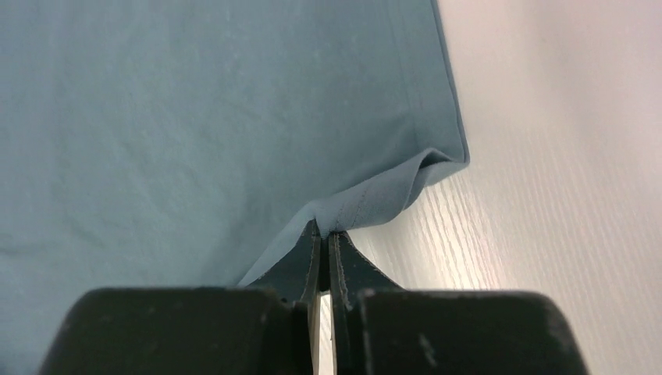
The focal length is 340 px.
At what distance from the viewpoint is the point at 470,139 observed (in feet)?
0.60

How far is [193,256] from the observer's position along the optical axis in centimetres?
22.4

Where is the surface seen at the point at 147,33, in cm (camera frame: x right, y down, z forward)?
(-11.8, -10.1, 21.6)

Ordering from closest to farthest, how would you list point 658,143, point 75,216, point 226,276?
point 658,143, point 226,276, point 75,216

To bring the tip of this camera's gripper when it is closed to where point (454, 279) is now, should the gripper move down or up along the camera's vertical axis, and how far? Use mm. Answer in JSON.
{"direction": "down", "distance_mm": 34}

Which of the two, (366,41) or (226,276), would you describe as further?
(226,276)

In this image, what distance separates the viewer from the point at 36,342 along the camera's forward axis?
0.26 metres

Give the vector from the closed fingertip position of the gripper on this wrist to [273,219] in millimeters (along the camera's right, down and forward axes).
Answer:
(-34, 2, 61)

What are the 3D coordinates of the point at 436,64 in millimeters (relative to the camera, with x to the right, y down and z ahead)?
(59, -68, 183)

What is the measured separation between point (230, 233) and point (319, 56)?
123 mm

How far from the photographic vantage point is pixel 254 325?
0.03 metres

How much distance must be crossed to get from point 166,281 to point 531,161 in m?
0.24

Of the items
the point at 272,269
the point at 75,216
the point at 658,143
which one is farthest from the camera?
the point at 75,216

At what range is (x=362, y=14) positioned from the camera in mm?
188

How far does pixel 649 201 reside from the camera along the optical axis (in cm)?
17.0

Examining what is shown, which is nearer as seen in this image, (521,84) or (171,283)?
(521,84)

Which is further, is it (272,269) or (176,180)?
(176,180)

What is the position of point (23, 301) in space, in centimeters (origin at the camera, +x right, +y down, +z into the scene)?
(-23.6, 8.7, 25.9)

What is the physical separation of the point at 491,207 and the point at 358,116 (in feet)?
0.29

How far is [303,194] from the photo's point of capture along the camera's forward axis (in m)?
0.20

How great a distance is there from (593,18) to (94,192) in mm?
318

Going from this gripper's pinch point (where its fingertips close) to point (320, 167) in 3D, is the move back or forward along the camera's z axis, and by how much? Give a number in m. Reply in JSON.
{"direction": "forward", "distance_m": 0.052}

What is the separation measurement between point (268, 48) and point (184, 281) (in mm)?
162

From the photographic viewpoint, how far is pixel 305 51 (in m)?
0.20

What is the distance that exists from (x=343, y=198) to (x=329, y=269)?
90 mm

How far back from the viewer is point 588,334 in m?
0.18

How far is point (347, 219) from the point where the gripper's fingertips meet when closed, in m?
0.02
